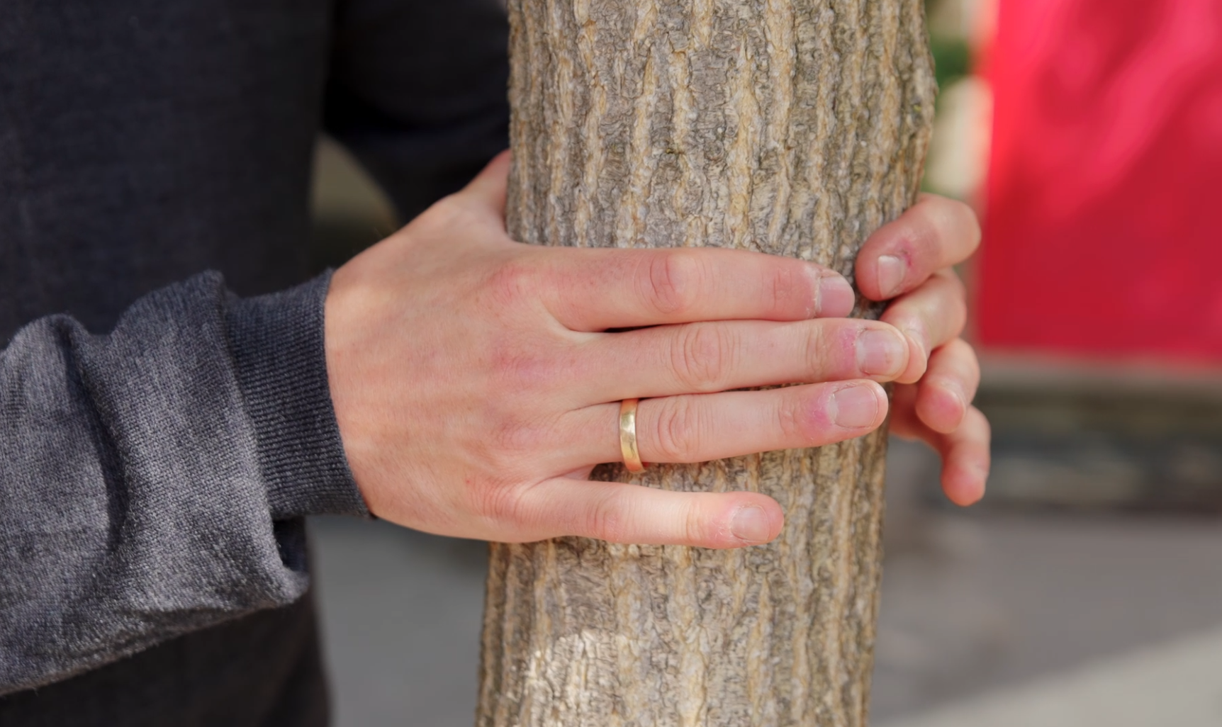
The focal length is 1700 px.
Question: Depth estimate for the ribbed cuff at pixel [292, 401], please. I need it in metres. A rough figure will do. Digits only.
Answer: 0.53

